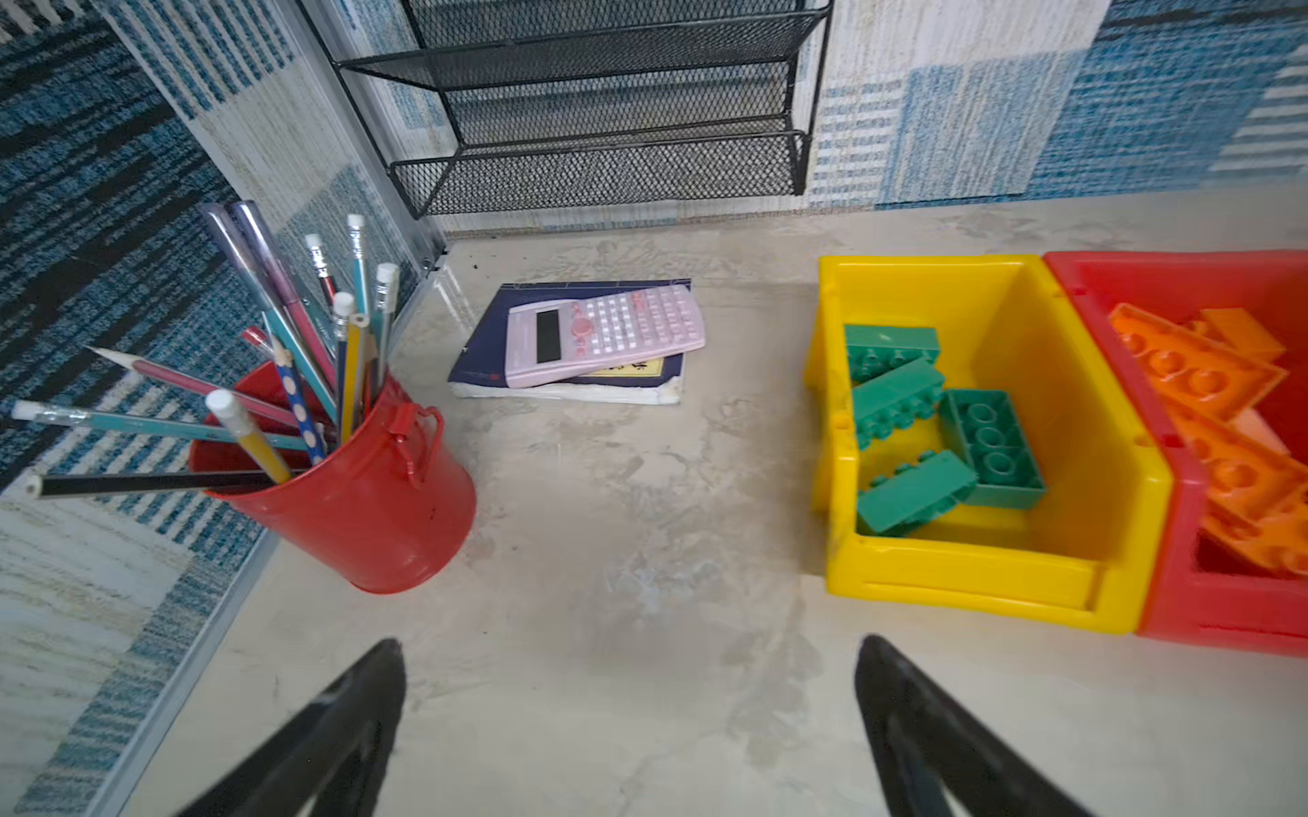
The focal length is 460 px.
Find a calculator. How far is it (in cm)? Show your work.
Pixel: (569, 338)
Opposite edges: (506, 349), (700, 315)
Apparent span = √((700 - 506)² + (349 - 315)²) = 197 px
Physical span ≈ 15.2 cm
Distance from the camera = focal length · physical span / apparent span = 460 · 15.2 / 197 = 35.5 cm
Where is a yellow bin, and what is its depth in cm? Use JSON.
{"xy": [1056, 563], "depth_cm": 19.3}
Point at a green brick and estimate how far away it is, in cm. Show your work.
Pixel: (978, 418)
Opposite edges: (970, 389), (1010, 508)
Apparent span = √((1010 - 970)² + (508 - 389)²) = 126 px
Physical span ≈ 6.7 cm
Distance from the camera = focal length · physical span / apparent span = 460 · 6.7 / 126 = 24.5 cm
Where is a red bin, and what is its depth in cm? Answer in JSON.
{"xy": [379, 512], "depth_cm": 23.1}
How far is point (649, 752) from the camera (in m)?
0.212
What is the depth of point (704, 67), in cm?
38.9
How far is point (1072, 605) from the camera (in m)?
0.192
